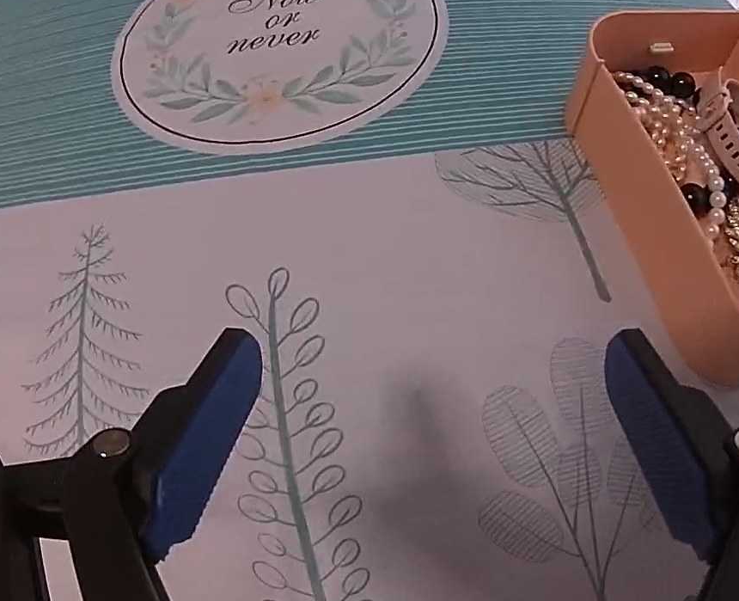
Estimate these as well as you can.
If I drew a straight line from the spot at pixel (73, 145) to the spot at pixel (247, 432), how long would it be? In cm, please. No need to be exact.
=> 18 cm.
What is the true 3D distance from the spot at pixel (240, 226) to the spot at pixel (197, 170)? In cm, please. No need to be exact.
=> 4 cm.
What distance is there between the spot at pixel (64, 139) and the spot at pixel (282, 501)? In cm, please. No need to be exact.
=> 21 cm.
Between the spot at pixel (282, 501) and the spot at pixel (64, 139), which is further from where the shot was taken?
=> The spot at pixel (64, 139).
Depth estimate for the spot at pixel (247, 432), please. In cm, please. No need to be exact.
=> 19 cm.
